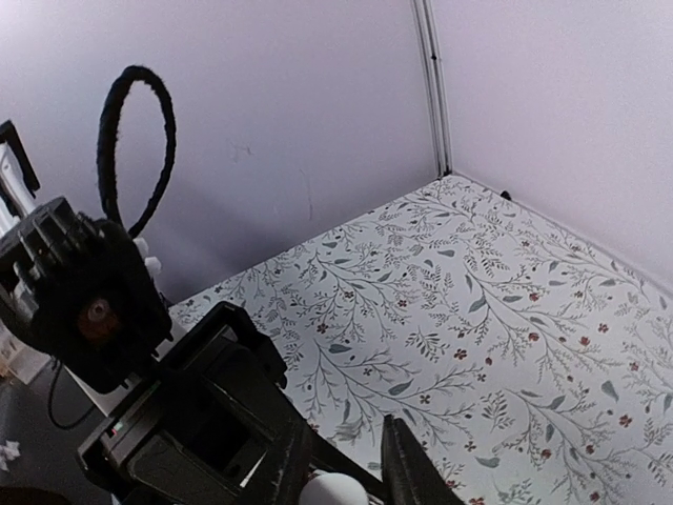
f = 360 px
point <241, 452> depth estimate - 14 centimetres
camera-to-point <412, 77> distance - 72 centimetres
point <63, 99> observed depth - 45 centimetres
